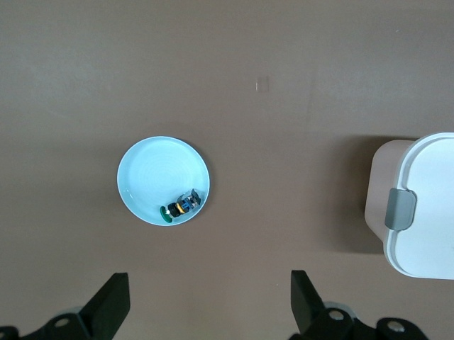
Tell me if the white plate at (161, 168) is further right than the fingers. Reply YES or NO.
NO

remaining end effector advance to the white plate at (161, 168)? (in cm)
39.7 cm

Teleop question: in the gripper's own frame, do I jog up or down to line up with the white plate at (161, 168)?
up

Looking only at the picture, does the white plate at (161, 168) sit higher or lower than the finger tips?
higher

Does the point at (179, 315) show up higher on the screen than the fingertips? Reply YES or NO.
NO

